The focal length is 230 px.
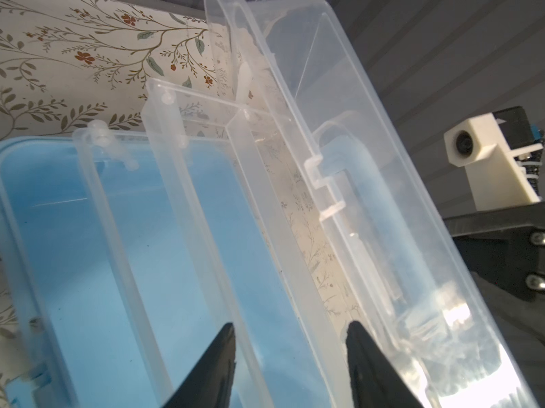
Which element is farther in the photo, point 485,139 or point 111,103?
point 111,103

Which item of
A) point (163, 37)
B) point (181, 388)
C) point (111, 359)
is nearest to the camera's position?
point (181, 388)

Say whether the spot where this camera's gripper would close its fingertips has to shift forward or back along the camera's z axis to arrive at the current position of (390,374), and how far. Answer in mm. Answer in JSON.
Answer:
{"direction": "back", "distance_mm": 30}

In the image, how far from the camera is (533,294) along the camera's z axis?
0.11 meters

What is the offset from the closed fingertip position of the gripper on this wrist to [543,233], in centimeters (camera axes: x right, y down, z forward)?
(13.2, -3.7, 1.3)

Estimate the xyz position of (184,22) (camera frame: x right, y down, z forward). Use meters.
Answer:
(-0.136, -0.266, 0.373)

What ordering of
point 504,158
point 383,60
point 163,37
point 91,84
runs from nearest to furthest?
1. point 504,158
2. point 91,84
3. point 163,37
4. point 383,60

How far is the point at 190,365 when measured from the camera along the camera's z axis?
0.666 ft

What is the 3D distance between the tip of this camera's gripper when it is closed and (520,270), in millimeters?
130

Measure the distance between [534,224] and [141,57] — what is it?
0.40m

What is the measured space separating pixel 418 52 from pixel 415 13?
0.05 m

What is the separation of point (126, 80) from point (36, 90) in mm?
81

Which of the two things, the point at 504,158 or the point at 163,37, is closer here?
the point at 504,158

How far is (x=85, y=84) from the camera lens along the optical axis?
25.5 centimetres

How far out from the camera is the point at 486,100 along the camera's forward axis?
31.9 cm

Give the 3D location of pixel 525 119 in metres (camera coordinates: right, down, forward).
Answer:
(0.193, -0.061, 0.158)

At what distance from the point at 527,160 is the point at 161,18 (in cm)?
46.3

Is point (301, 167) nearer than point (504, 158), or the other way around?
point (301, 167)

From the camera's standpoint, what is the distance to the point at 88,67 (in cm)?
26.4

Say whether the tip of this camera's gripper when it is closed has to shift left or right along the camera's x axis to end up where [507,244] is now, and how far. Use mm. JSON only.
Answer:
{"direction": "right", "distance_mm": 128}

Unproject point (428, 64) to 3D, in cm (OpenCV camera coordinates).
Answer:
(25.3, -21.1, 35.1)

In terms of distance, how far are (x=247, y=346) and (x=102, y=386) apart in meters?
0.14

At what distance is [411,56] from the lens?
362 millimetres

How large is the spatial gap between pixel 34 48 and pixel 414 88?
49.1 centimetres

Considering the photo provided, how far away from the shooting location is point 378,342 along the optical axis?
101 millimetres

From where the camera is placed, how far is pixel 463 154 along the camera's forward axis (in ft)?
0.58

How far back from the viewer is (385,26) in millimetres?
374
